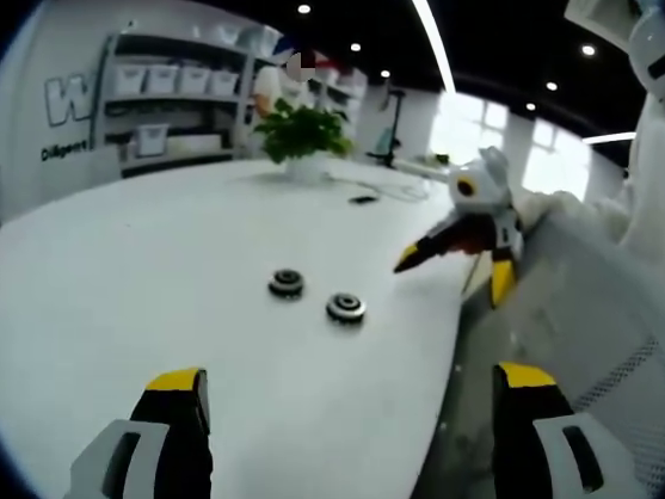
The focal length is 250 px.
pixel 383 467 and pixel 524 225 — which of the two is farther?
pixel 524 225

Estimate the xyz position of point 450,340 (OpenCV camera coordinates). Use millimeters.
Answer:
(137, 107, 260)

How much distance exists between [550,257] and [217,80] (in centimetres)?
257.1

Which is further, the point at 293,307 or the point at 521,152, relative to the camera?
the point at 521,152

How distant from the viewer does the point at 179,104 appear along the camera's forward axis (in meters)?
1.887

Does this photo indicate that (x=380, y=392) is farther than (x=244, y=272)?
No

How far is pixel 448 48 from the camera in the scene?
2.915 metres

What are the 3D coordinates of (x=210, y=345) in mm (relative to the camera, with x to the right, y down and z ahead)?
(-117, 90, 210)

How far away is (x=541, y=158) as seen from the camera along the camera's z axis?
358.2 centimetres

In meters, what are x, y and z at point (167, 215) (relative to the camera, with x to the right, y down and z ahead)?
(-0.367, -0.076, 0.475)

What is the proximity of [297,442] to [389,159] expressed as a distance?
7.466 feet

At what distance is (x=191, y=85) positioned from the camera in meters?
1.618

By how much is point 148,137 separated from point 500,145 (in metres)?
5.635

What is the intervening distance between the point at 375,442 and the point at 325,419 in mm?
43

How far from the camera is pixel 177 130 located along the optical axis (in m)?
2.123

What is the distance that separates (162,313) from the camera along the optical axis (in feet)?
0.754

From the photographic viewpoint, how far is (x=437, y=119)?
4485 millimetres

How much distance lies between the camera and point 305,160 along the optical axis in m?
0.865

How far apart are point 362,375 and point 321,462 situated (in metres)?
0.093

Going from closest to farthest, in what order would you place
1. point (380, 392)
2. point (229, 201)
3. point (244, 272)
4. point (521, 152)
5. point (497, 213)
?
point (380, 392)
point (497, 213)
point (244, 272)
point (229, 201)
point (521, 152)

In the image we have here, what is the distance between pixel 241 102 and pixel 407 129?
12.706 ft

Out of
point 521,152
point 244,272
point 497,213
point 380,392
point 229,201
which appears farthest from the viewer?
point 521,152

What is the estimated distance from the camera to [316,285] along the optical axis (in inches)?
12.99
